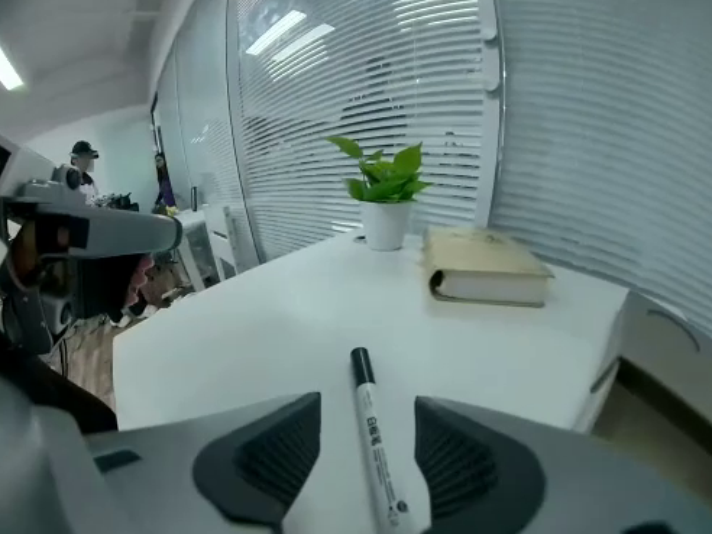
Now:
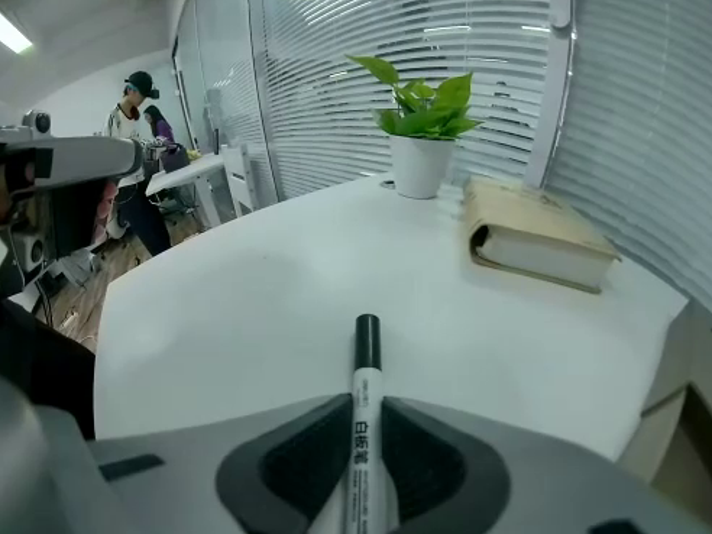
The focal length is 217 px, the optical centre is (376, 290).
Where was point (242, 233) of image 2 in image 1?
[238, 290]
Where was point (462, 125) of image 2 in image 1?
[416, 187]
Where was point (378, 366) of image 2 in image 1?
[374, 382]
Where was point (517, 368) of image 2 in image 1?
[474, 372]
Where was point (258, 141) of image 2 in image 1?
[236, 197]
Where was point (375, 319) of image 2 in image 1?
[365, 350]
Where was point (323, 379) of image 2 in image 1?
[328, 398]
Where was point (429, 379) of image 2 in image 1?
[407, 388]
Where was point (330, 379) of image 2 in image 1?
[334, 397]
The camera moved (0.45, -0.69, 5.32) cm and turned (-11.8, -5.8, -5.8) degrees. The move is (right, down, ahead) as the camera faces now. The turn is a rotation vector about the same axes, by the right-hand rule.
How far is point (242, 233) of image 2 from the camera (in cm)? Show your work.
Match in image 1: (238, 290)
Lens distortion: too large to triangulate
Depth by eye ≈ 27.0 cm
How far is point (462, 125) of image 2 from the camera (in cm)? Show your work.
Match in image 1: (416, 187)
Lens distortion: too large to triangulate
Depth by eye ≈ 25.8 cm
